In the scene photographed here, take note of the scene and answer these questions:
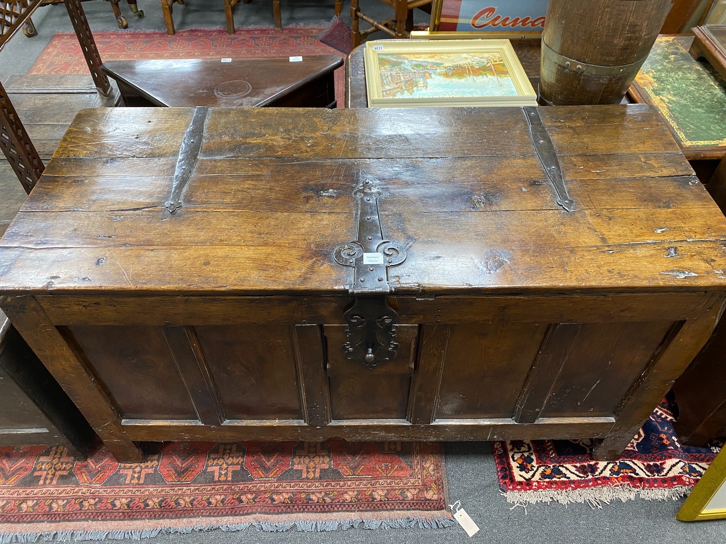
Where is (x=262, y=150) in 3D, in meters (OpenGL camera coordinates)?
(-0.25, 0.30, -1.29)

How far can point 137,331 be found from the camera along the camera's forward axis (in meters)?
1.13

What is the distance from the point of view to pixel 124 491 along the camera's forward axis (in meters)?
1.49

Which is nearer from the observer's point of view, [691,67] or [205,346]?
[205,346]

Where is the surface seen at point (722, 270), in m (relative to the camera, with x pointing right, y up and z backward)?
(0.71, 0.00, -1.01)

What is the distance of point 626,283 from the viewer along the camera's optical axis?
0.99 meters

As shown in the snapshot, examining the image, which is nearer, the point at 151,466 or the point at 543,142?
the point at 543,142

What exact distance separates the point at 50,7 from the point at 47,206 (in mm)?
3537

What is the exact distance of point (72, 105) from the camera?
1.95 meters

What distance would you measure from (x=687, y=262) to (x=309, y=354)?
814 millimetres

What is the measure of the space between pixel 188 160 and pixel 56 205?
0.30 metres

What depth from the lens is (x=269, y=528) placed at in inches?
55.9

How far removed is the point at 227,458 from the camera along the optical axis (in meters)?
1.55

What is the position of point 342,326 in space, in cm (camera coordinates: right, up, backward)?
(-5, -12, -111)

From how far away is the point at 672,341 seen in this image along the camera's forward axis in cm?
115

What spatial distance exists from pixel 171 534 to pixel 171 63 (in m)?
1.75

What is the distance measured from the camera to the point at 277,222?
1.11 metres

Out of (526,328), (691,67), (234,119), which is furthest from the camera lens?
(691,67)

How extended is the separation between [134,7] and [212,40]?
0.72 m

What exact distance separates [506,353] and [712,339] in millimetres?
702

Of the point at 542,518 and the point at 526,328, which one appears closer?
the point at 526,328

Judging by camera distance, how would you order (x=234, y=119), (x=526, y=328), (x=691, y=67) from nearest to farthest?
(x=526, y=328) < (x=234, y=119) < (x=691, y=67)

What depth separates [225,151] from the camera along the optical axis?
50.5 inches
